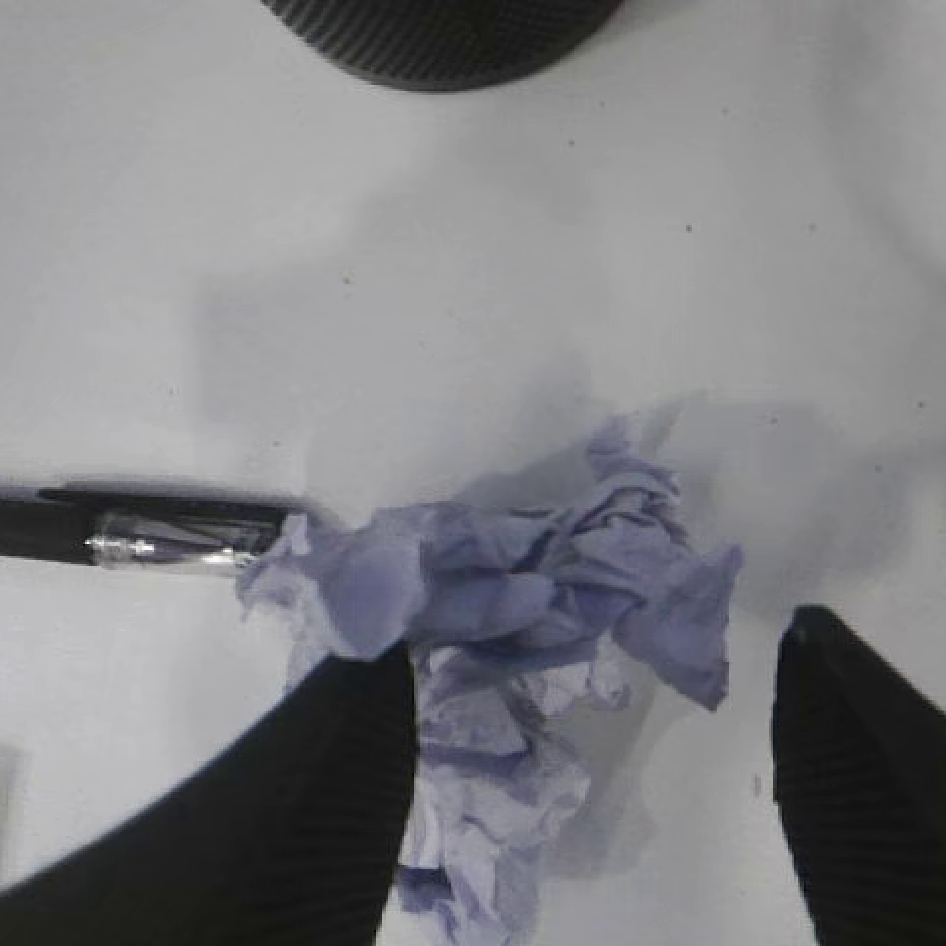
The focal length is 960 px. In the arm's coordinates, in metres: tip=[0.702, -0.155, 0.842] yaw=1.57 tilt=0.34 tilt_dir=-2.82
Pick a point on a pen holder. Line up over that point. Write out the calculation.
Pen holder: at (405, 44)
Spot straight below the gripper: (597, 598)
Gap right in the picture ≈ -0.029 m
Gap up in the picture ≈ 0.082 m
Picture right, in the arm's axes = (cos(yaw), sin(yaw)) = (cos(1.57), sin(1.57)) = (0.001, 1.000)
Picture up, in the arm's axes = (-sin(yaw), cos(yaw)) = (-1.000, 0.001)
Move = gap right · picture right + gap up · picture up = -0.029 · (0.001, 1.000) + 0.082 · (-1.000, 0.001) = (-0.082, -0.029) m
Target = tip + move = (0.702, -0.155) + (-0.082, -0.029) = (0.620, -0.184) m
Length of the move = √((-0.082)² + (-0.029)²) = 0.087 m
Already lined up (within 0.02 m)? 0.087 ≥ 0.02, so no
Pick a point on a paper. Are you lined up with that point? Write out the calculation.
Paper: at (533, 651)
Spot straight below the gripper: (597, 598)
Gap right in the picture ≈ -0.009 m
Gap up in the picture ≈ -0.007 m
Picture right, in the arm's axes = (cos(yaw), sin(yaw)) = (cos(1.57), sin(1.57)) = (0.001, 1.000)
Picture up, in the arm's axes = (-sin(yaw), cos(yaw)) = (-1.000, 0.001)
Move = gap right · picture right + gap up · picture up = -0.009 · (0.001, 1.000) + (-0.007) · (-1.000, 0.001) = (0.007, -0.009) m
Target = tip + move = (0.702, -0.155) + (0.007, -0.009) = (0.709, -0.164) m
Length of the move = √(0.007² + (-0.009)²) = 0.011 m
Lined up (within 0.02 m)? 0.011 < 0.02, so yes
